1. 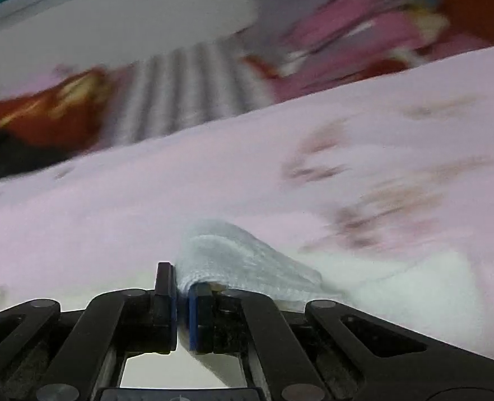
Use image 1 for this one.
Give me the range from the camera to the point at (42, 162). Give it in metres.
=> 0.997 meters
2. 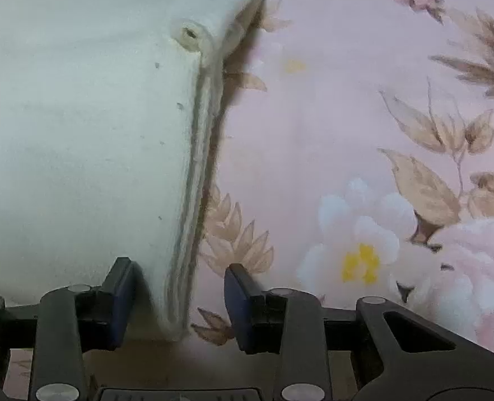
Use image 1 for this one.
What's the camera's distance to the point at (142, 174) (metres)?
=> 0.435 meters
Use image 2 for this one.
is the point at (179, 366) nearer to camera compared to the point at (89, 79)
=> Yep
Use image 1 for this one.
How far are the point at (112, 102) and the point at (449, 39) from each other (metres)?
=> 1.158 meters
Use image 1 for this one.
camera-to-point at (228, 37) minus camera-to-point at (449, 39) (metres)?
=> 0.550 meters
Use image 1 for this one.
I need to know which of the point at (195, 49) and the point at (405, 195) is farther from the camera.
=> The point at (195, 49)
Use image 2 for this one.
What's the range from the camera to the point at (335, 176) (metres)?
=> 0.164 meters
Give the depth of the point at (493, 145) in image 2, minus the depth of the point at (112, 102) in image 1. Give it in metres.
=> -1.224 meters
